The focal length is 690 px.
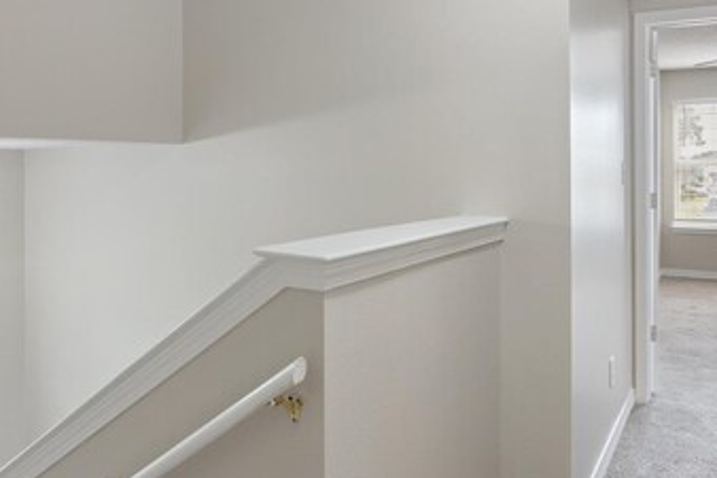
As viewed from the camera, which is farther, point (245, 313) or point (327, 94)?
point (327, 94)

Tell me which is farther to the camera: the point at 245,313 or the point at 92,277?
the point at 92,277

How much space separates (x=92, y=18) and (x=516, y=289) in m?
2.17

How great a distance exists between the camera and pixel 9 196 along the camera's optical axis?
4.20m

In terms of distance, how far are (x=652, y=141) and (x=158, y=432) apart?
340 centimetres

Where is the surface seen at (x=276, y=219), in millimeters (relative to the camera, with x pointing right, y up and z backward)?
(-367, 85, -3167)

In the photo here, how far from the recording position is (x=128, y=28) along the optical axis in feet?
10.7

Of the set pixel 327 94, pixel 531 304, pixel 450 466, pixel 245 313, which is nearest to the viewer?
pixel 245 313

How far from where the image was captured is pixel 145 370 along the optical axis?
1658 millimetres

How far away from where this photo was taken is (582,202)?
2598 mm

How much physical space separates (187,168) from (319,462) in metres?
2.28

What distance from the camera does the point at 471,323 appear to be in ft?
7.55

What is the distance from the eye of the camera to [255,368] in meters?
1.53

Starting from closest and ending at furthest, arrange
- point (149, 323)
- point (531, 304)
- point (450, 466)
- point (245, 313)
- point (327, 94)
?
point (245, 313)
point (450, 466)
point (531, 304)
point (327, 94)
point (149, 323)

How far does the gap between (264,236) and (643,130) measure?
2.22 m

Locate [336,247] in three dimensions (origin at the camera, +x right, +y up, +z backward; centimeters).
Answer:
(-5, -2, -158)

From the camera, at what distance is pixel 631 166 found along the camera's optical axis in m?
3.83

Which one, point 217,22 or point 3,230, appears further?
point 3,230

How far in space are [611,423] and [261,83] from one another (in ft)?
7.53

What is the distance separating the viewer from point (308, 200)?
306 cm

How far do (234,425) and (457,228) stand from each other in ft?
3.14

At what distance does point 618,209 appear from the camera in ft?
11.3

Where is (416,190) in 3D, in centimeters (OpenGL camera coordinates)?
(23, 19, -274)
